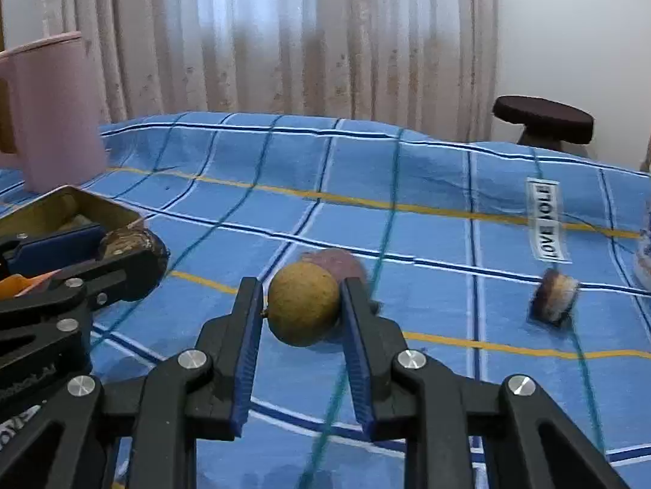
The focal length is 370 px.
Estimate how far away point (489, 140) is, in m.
2.288
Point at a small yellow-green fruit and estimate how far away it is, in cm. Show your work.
Pixel: (304, 293)
Edge pixels: (298, 346), (308, 262)
Span in the image = √((308 − 298)² + (346 − 262)²) = 85 px
Actual span ≈ 2.7 cm
Depth = focal length × actual span ÷ span in the image = 370 × 2.7 ÷ 85 = 11.8 cm
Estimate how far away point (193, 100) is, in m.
1.143
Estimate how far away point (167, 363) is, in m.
0.072
